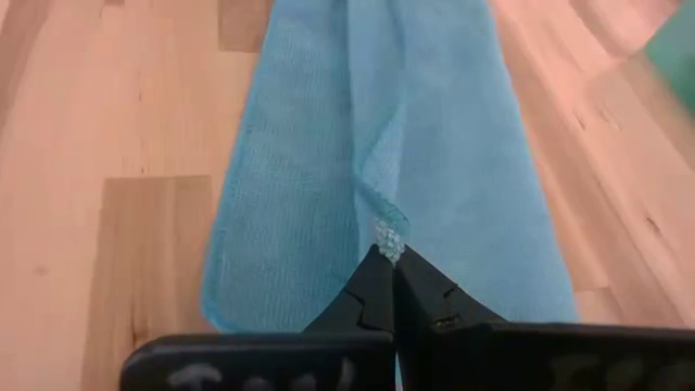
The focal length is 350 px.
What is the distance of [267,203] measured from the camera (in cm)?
14.2

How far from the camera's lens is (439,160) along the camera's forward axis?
17.4 cm

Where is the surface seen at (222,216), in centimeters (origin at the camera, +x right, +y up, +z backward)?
(-4.8, -0.8, -13.5)

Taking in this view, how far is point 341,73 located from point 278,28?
0.044m

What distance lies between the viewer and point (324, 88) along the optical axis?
0.181 m

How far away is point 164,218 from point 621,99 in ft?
1.052

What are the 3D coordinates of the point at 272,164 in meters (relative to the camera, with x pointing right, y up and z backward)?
(-0.032, 0.014, -0.151)

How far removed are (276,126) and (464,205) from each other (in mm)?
95

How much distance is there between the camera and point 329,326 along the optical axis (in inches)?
2.34

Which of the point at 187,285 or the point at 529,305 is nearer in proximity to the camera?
the point at 187,285

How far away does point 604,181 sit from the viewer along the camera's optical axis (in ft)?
0.697

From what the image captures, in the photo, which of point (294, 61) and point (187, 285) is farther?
point (294, 61)

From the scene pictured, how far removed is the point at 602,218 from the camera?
0.196 m

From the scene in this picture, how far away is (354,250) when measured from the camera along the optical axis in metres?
0.142

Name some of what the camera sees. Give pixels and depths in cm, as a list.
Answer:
- towel (325, 186): 15.3 cm

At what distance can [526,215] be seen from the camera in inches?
6.80

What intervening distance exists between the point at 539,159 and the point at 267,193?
0.520ft
